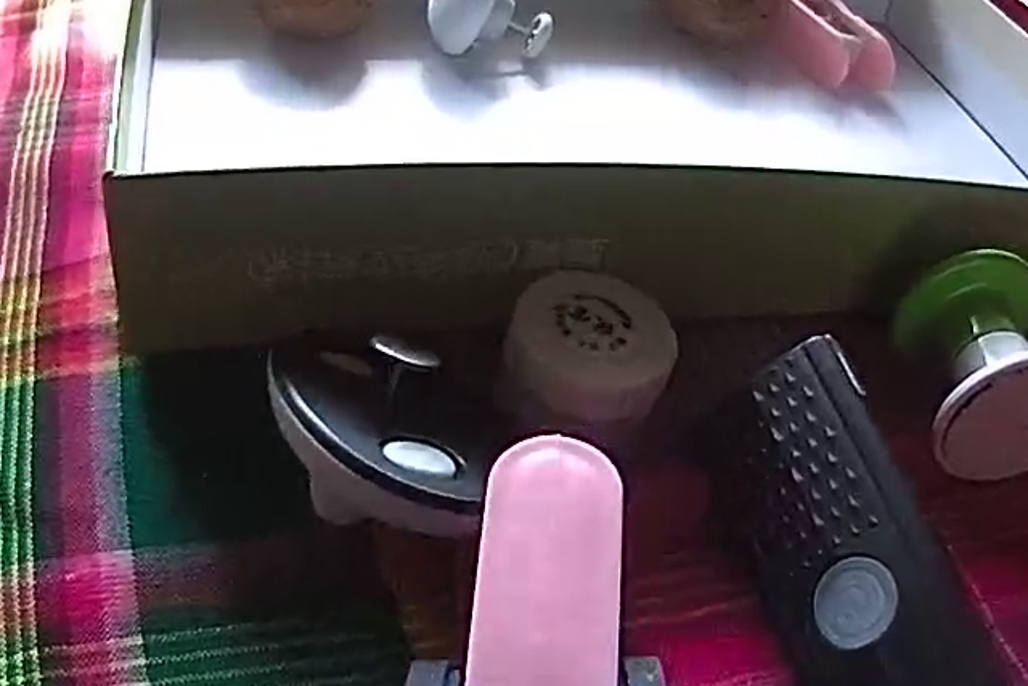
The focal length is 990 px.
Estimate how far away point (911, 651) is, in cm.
12.2
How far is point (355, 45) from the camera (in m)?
0.232
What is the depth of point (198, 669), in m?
0.126
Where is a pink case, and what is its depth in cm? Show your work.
Pixel: (545, 611)
Opposite edges: (471, 617), (619, 629)
Span in pixels = √((619 − 471)² + (629 − 617)²) = 148 px
Real span ≈ 1.7 cm
Depth = focal length × real span / span in pixels = 990 × 1.7 / 148 = 11.4 cm
